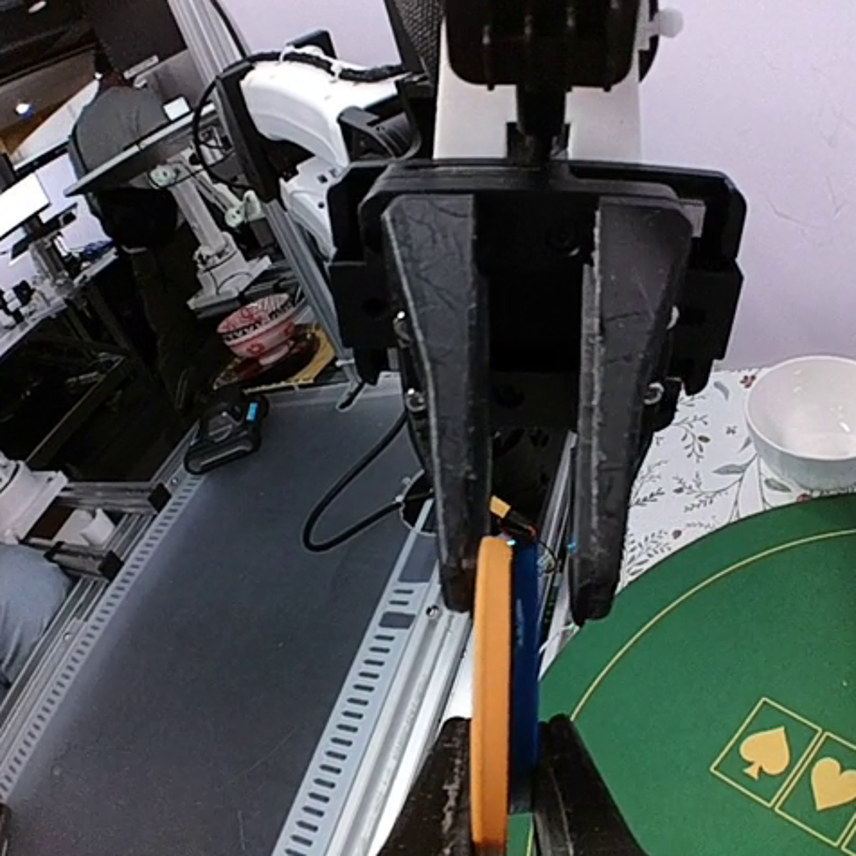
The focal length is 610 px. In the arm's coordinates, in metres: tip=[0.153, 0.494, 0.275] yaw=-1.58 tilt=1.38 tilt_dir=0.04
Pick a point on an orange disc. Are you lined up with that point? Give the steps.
Orange disc: at (493, 572)
Spot straight below the gripper: (508, 739)
Error right in the image ≈ 0.008 m (measured in the arm's xy plane; from this camera angle, the point appears left of the landing spot)
Error up in the image ≈ 0.009 m
Image right, in the arm's axes = (cos(yaw), sin(yaw)) = (cos(-1.58), sin(-1.58)) = (-0.009, -1.000)
Image up, in the arm's axes = (-sin(yaw), cos(yaw)) = (1.000, -0.009)
Move = error right * image right + error up * image up = 0.008 * (-0.009, -1.000) + 0.009 * (1.000, -0.009) = (0.009, -0.008) m
New position = tip + move = (0.153, 0.494) + (0.009, -0.008) = (0.162, 0.486) m
Distance to move = sqrt(0.009^2 + (-0.008)^2) = 0.012 m
Lined up (within 0.02 m)? 0.012 < 0.02, so yes
